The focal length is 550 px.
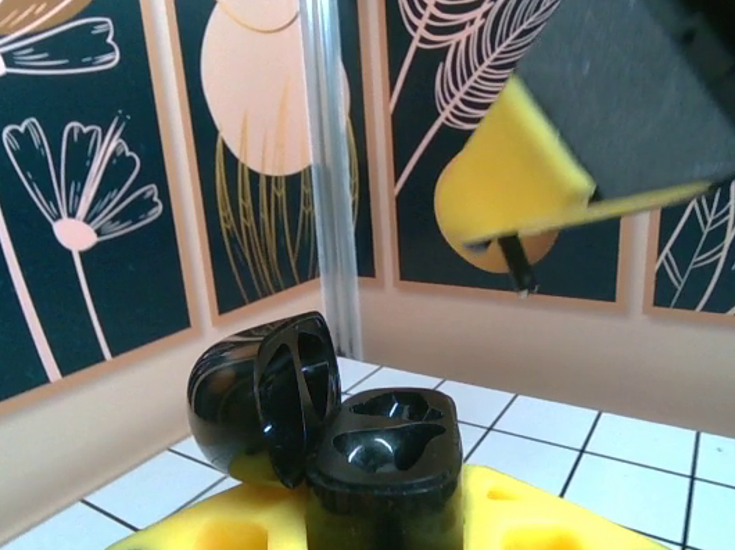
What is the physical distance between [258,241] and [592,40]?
65.5 centimetres

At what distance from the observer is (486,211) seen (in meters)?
0.137

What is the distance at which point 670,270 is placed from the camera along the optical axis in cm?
62.0

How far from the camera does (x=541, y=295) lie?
2.339 ft

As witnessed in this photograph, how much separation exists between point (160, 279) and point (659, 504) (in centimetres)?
55.1

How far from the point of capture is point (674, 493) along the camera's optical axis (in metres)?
0.473

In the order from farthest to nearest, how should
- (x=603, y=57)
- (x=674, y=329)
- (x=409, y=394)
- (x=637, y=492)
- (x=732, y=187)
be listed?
(x=674, y=329) > (x=732, y=187) > (x=637, y=492) > (x=603, y=57) > (x=409, y=394)

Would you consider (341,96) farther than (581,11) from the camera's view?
Yes

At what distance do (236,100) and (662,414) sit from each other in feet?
2.149

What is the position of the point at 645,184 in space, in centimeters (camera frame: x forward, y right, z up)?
(11.9, 6.1, 2.0)

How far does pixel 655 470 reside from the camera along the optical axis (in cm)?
50.9

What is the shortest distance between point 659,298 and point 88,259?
0.629 m

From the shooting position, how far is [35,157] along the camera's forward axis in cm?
50.5

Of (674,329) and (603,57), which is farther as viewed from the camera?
(674,329)

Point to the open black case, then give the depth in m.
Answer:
(358, 444), 0.072 m

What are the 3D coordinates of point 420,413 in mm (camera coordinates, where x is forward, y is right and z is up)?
(87, 9, -22)

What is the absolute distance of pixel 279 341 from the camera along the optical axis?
0.079 metres

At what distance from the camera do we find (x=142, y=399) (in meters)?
0.613
